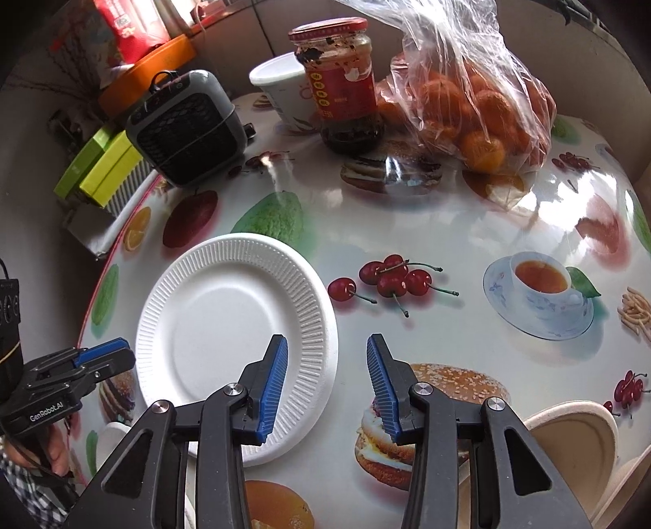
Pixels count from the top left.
Q1. Is pixel (309, 431) more in the foreground than pixel (167, 433)? (yes/no)
A1. No.

Q2. depth from camera for pixel (346, 381)
In inches, please.
A2. Roughly 5.7 inches.

Q3. Of pixel (296, 459) and pixel (145, 114), which lies nearer to the camera?
A3. Pixel (296, 459).

Q4. How long would a straight line from pixel (167, 433) to pixel (309, 431) be in inches?
A4. Roughly 4.0 inches.

Q5. Report the depth value at pixel (266, 301). In inches, please.
A5. Roughly 7.0 inches.

Q6. How far does the camera sit from pixel (448, 90) in inches?
A6. Roughly 6.0 inches.

